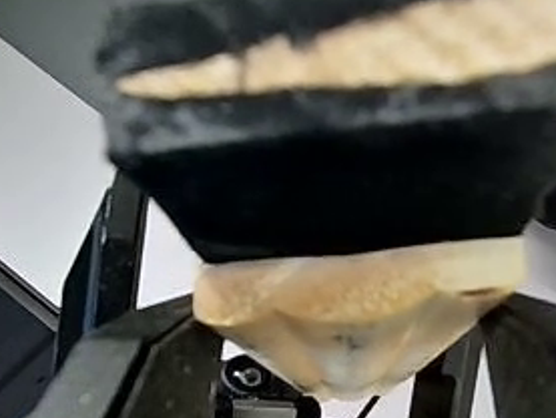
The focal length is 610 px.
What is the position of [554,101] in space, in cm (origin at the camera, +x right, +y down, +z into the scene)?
(3.0, -1.2, 6.3)

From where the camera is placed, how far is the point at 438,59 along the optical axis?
0.066 metres

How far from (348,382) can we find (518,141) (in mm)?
52

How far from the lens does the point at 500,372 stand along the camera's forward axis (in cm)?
8.4

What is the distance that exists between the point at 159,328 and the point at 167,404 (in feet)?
0.034

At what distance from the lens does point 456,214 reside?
76 millimetres

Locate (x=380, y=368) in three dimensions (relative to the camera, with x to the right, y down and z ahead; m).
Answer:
(0.017, 0.026, 0.097)

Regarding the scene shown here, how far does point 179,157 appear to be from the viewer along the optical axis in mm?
70

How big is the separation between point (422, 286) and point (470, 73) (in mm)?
30

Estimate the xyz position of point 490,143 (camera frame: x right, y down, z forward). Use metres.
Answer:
(0.024, -0.008, 0.068)

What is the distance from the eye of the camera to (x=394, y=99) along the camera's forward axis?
0.065 m

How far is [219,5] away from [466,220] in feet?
0.127

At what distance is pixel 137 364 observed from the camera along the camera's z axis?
7.5 cm

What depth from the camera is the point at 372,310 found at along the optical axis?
8.3cm

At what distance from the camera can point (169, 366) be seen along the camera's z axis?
8.0 centimetres

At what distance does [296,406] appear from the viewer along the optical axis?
0.161 meters

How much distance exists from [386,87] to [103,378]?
0.046 meters
